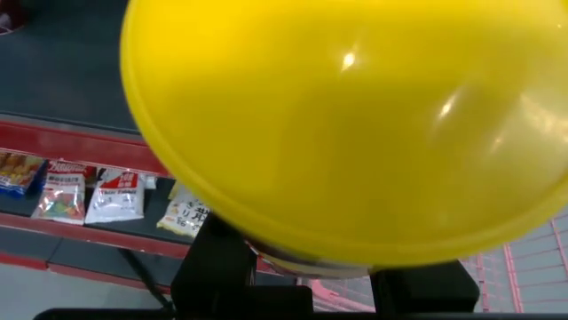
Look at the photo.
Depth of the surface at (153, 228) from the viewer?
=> ~68.1 centimetres.
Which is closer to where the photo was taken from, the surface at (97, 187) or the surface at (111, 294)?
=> The surface at (97, 187).
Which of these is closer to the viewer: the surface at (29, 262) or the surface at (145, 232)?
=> The surface at (145, 232).
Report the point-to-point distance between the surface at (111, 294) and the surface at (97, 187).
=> ~59.4 centimetres.
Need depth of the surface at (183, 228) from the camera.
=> ~66.4 centimetres.
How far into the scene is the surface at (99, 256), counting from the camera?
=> ~105.2 centimetres.
